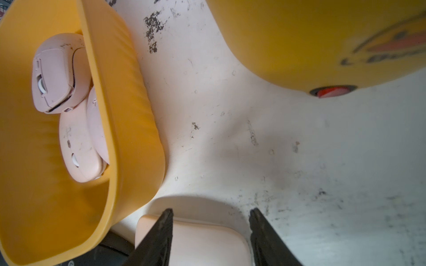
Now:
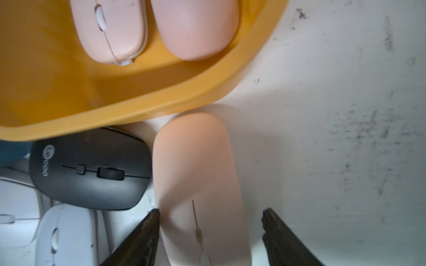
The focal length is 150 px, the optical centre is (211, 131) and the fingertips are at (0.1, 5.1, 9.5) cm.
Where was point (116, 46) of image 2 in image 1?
[86, 173]
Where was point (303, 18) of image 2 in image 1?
[197, 129]
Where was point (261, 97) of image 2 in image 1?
[181, 189]
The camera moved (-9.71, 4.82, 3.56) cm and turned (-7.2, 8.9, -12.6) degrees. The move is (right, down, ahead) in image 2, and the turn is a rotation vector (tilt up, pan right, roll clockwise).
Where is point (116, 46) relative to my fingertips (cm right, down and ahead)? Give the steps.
Same point in image 1: (86, 173)
Lens distortion: small, but non-square pixels can throw off triangulation
Depth ~ 10.8 cm
Right of the camera ~ -6.9 cm
Down from the camera ~ -5.8 cm
Offset = (right, down, depth) - fingertips = (-6.9, -5.8, 10.8) - (0.1, 5.1, 9.5) = (-7.0, -10.9, 1.3) cm
Between the fingers? no
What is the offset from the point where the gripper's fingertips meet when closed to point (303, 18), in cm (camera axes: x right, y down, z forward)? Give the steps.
Same point in image 1: (197, 129)
Lens distortion: small
Without the rotation = (197, 129) rotated by (7.2, -8.9, 12.6) degrees = (176, 104)
Parallax in x = 176 - 303 = -127 px
Pixels from centre = 176 - 211 = -35 px
Depth = (focal length * move right - pixels from centre * move ahead) / parallax = (150 * (-9.71) - (-35) * 3.56) / (-127) = (-1456.5 - (-124.6)) / (-127) = -1331.9 / (-127) = 10.5 cm
Right of the camera ~ 6.4 cm
Down from the camera ~ -7.4 cm
Offset = (right, down, depth) - fingertips = (6.4, -7.4, 10.5) - (0.1, 5.1, 9.5) = (6.3, -12.5, 1.0) cm
Between the fingers? no
